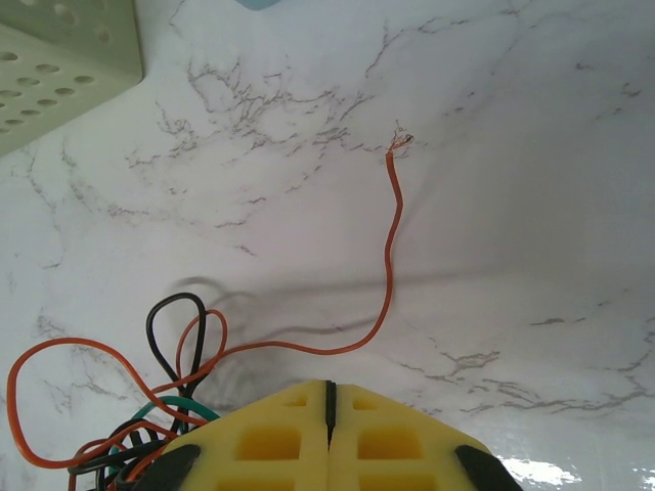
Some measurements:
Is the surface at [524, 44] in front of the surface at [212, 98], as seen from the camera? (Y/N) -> Y.
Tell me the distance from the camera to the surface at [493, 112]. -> About 12.5 centimeters.
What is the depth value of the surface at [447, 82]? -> About 13.1 centimeters.
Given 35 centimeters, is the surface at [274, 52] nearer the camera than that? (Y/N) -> Y.
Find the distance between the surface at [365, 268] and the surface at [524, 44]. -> About 8.6 centimeters.
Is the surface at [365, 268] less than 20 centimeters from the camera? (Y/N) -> Y.
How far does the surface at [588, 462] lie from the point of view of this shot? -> About 11.7 centimeters.
